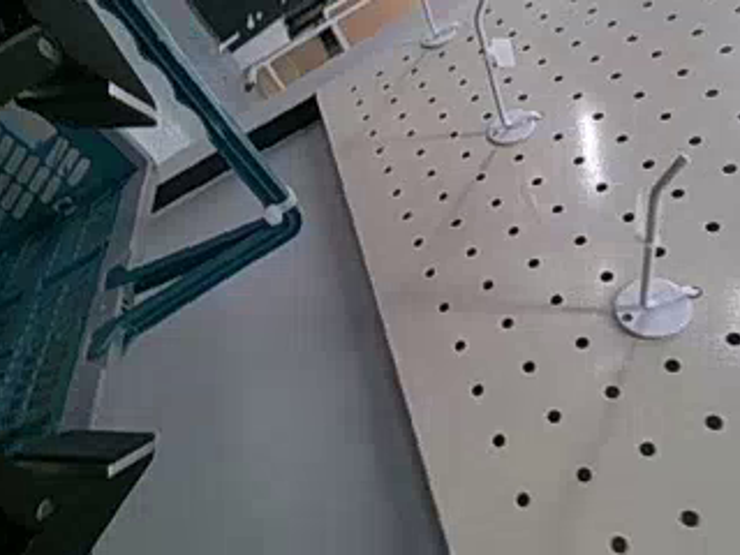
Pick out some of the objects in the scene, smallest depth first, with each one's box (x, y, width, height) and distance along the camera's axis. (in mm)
1. white metal hook: [613, 155, 90, 183]; 241 mm
2. white metal hook: [474, 0, 67, 146]; 358 mm
3. white metal hook: [421, 0, 37, 49]; 474 mm

